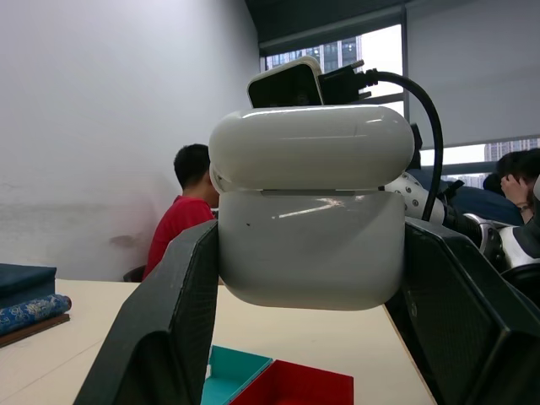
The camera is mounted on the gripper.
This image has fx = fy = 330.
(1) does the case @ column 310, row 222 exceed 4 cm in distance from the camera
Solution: yes
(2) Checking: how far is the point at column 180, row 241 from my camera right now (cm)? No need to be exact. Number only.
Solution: 9
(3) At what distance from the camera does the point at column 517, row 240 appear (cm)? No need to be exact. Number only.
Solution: 31
